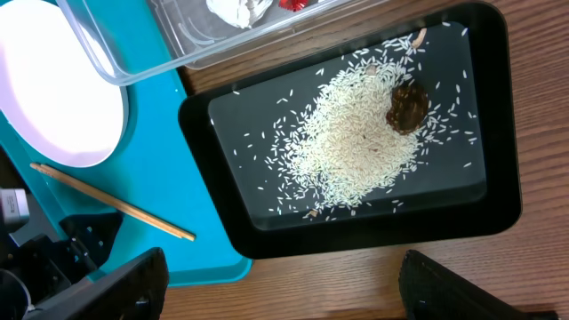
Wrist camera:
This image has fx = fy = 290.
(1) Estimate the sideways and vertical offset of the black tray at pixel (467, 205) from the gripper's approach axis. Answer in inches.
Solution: right by 7.0 in and down by 3.4 in
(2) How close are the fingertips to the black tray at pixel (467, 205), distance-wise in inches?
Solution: 10.1 in
